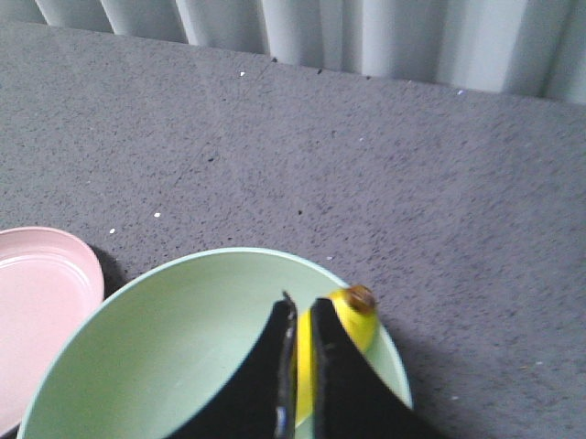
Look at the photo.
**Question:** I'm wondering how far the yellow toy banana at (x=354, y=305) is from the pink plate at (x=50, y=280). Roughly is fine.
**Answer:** 30 centimeters

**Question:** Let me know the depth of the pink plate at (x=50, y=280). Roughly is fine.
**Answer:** 39 centimeters

